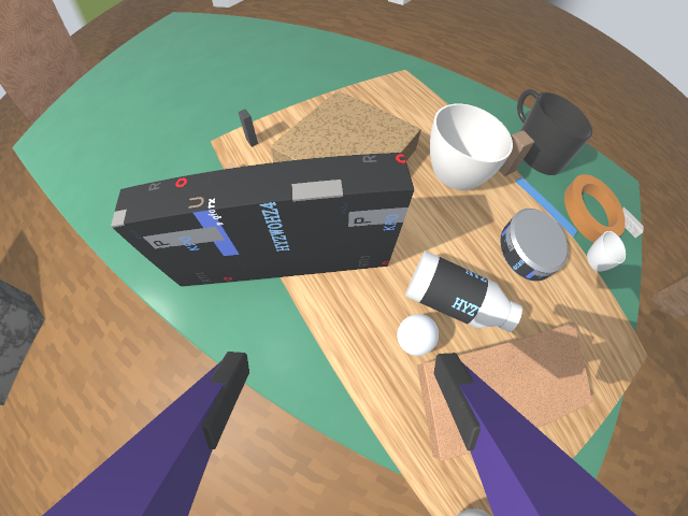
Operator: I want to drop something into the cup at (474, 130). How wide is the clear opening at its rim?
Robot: 95 millimeters.
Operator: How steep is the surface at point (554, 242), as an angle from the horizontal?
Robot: 0°.
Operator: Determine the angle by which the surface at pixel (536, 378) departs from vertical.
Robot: 90°.
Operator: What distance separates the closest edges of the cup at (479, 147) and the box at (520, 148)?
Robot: 14 millimeters.
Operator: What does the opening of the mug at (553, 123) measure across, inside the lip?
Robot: 92 millimeters.
